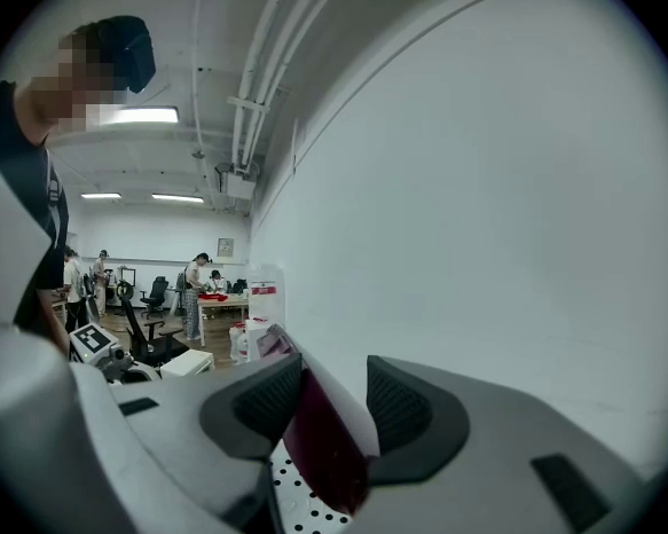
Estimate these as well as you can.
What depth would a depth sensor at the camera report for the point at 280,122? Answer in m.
2.117
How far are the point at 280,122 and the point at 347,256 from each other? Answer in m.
2.744
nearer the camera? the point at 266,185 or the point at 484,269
point at 484,269
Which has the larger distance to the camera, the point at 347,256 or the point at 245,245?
point at 245,245
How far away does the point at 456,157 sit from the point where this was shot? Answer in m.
0.316
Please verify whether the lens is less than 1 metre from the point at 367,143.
yes
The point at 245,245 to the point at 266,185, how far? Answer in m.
3.212
